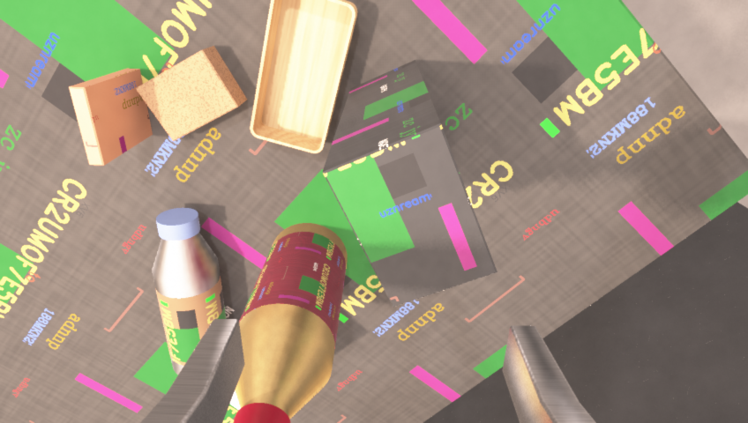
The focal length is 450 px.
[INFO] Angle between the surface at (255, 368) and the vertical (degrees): 29
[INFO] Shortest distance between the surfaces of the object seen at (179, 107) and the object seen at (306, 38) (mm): 11
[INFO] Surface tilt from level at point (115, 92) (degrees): 90
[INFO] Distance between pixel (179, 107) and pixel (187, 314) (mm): 161
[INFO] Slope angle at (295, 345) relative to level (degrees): 61
